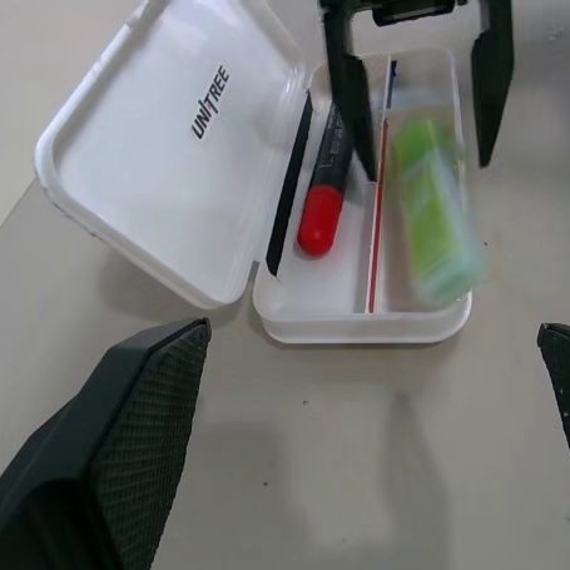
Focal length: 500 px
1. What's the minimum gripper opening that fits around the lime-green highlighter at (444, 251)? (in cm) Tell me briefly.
The physical width of the lime-green highlighter at (444, 251) comes out to 2.6 cm.
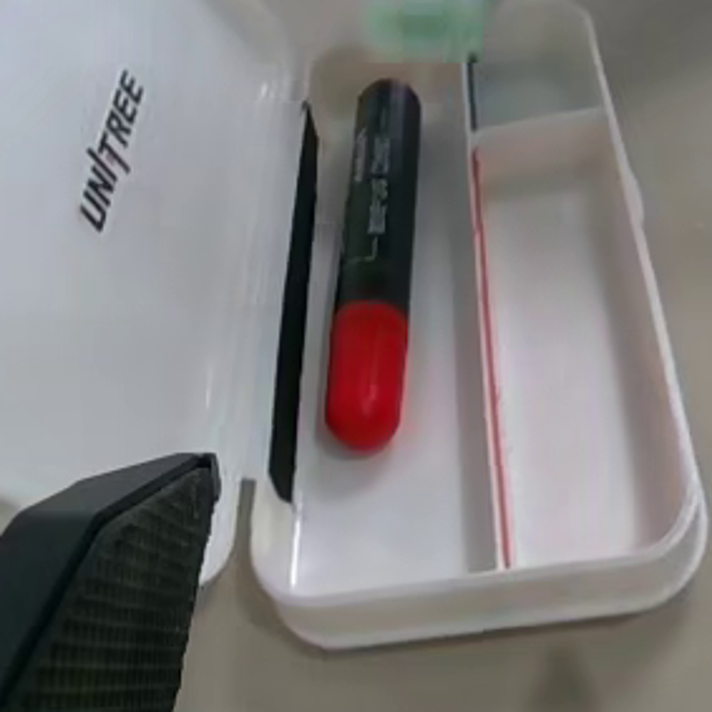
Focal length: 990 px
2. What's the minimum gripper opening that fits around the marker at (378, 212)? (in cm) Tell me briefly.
The physical width of the marker at (378, 212) comes out to 1.6 cm.
